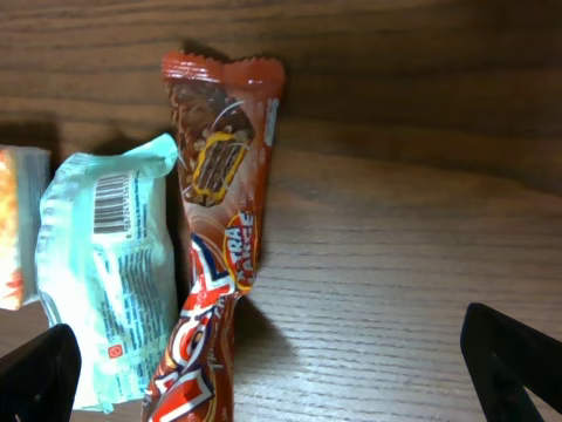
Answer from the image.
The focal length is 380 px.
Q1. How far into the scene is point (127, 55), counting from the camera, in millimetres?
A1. 173 mm

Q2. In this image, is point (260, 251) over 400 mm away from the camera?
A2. No

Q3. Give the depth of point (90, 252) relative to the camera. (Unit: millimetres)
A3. 137 mm

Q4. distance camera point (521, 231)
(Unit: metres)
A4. 0.148 m

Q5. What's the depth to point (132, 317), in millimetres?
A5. 145 mm

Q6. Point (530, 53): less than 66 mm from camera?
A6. No

